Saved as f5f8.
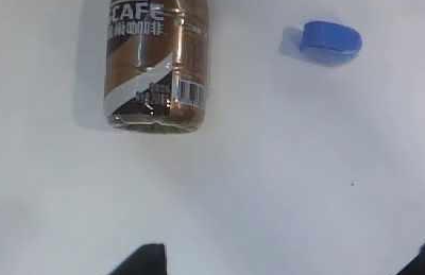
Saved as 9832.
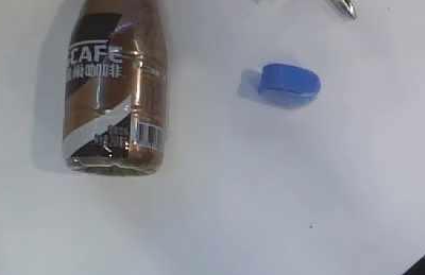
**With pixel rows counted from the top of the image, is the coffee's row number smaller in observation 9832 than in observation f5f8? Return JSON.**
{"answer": "no"}

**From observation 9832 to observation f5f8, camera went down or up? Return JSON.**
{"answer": "down"}

